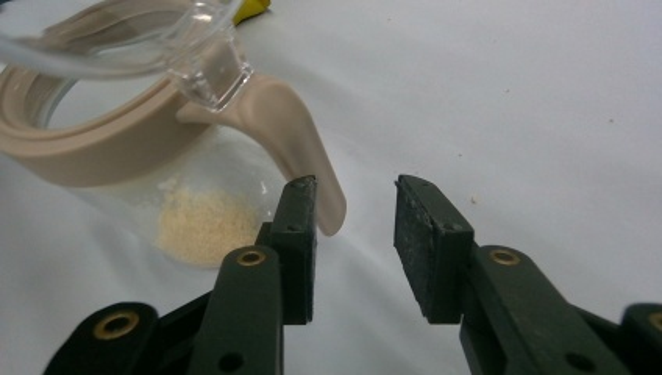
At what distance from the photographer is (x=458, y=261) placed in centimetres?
7.4

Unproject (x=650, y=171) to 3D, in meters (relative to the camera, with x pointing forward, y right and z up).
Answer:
(0.147, 0.139, 0.007)

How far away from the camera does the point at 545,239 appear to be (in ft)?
0.458

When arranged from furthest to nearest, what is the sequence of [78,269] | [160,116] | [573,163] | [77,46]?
[78,269]
[573,163]
[77,46]
[160,116]

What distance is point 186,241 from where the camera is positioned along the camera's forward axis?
0.169 meters

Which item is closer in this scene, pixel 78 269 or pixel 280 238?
pixel 280 238

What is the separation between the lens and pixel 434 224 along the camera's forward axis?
0.248ft

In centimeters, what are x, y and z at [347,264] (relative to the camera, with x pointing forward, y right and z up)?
(15.1, 0.8, -3.4)

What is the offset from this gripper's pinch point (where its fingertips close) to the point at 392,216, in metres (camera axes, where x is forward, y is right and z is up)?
(0.047, 0.020, -0.007)

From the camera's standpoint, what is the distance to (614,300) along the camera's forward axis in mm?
123

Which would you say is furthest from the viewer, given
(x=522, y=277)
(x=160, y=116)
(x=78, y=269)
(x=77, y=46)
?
(x=78, y=269)

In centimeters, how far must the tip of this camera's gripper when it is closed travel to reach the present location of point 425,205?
3.3

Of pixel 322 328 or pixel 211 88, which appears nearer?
pixel 211 88

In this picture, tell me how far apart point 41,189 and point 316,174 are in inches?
8.67

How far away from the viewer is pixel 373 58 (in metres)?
0.223

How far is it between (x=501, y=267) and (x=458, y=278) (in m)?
0.011

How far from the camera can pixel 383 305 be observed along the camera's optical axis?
138 millimetres

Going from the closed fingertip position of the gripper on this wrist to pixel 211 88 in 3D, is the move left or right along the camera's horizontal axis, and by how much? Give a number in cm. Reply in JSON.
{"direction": "left", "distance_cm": 3.7}

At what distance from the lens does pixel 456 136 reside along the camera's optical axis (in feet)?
0.579

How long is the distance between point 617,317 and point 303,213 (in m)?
0.123

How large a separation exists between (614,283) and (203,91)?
15.6 cm

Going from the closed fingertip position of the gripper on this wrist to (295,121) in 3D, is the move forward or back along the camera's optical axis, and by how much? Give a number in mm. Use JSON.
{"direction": "back", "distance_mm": 18}

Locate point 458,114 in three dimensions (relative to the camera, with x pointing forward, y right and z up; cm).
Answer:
(18.4, 6.9, 3.9)

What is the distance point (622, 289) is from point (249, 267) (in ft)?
0.454

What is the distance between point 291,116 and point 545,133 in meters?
0.139

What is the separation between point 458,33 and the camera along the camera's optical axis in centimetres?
22.0

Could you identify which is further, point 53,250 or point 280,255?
point 53,250
